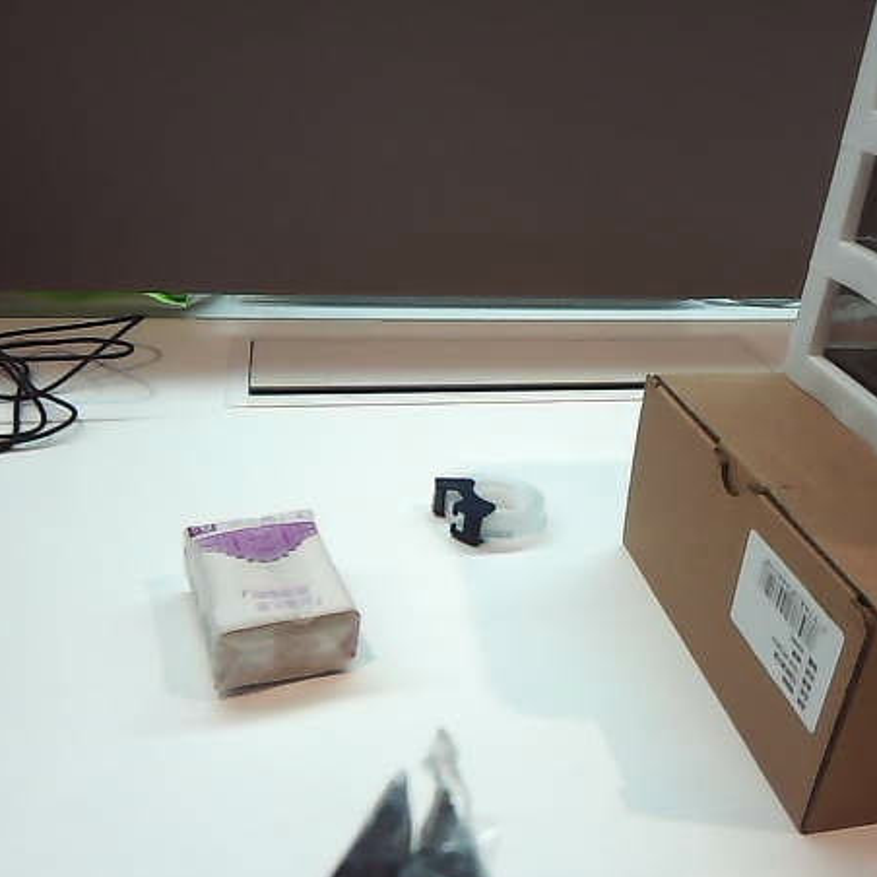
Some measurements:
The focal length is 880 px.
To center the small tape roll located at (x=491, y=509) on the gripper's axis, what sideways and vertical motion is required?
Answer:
1 mm left, then 141 mm down.
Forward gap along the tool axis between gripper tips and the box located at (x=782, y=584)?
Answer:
174 mm.
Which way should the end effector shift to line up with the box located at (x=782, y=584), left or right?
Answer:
Right.
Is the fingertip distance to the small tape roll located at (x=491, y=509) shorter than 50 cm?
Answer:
Yes.
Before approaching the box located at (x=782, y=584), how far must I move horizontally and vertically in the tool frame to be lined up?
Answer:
99 mm right, then 97 mm down.
